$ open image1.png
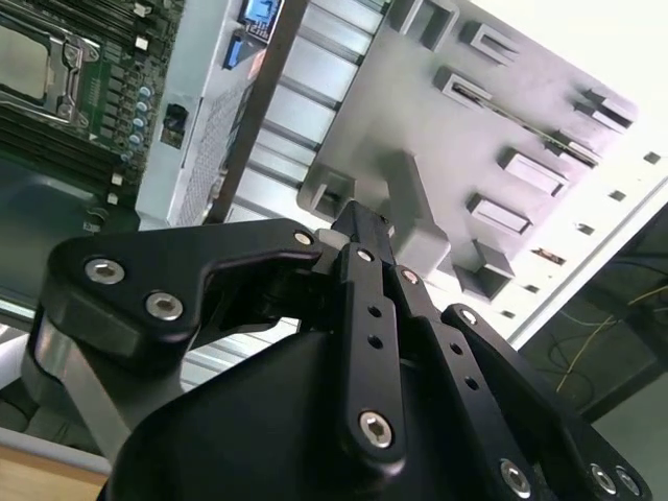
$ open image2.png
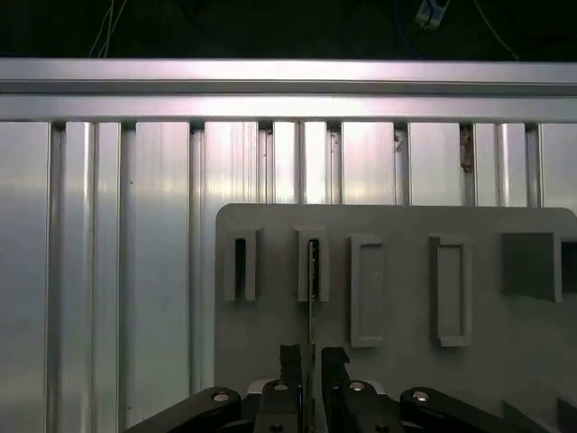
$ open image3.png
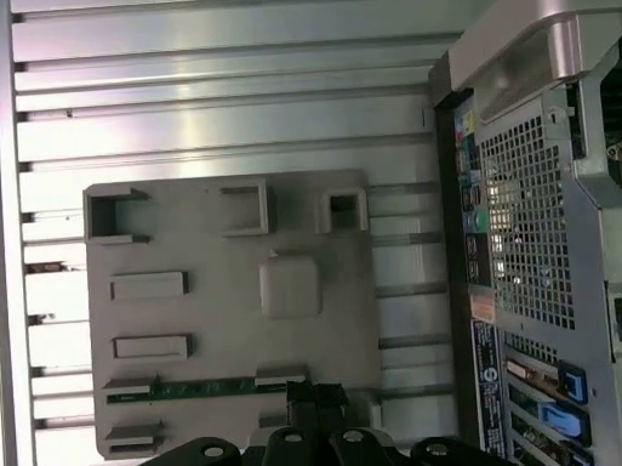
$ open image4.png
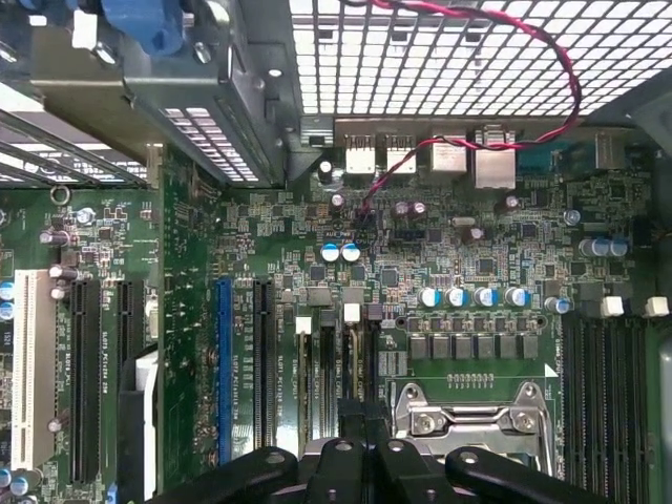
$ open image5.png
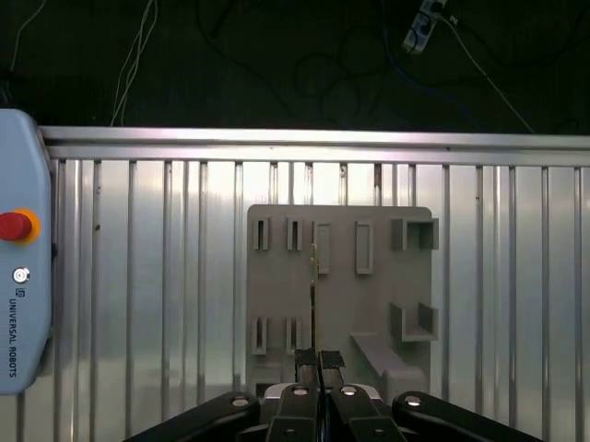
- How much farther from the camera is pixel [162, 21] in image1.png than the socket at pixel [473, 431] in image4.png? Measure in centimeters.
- 10.4 cm
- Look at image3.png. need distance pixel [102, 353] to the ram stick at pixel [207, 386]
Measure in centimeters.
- 8.4 cm
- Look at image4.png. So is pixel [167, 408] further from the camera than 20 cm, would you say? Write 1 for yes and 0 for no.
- 0
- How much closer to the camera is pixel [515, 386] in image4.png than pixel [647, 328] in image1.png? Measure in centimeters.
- 114.9 cm
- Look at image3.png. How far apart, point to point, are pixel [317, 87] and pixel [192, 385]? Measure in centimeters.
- 24.6 cm
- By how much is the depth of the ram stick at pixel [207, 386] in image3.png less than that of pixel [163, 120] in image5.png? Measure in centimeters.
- 88.6 cm
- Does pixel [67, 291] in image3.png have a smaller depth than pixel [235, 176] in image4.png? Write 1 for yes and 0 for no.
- 0
